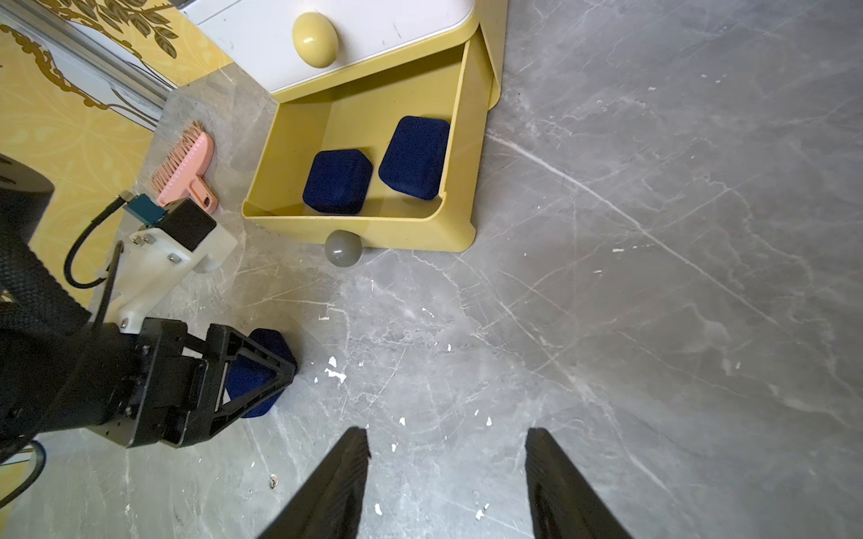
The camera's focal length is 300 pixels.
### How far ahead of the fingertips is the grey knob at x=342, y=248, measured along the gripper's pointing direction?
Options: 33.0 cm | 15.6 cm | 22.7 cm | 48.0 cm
15.6 cm

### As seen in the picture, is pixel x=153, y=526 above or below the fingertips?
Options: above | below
below

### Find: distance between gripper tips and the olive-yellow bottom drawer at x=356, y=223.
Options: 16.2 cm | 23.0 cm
16.2 cm

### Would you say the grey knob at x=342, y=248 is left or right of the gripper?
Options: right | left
left

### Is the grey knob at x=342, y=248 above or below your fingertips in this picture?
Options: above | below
above

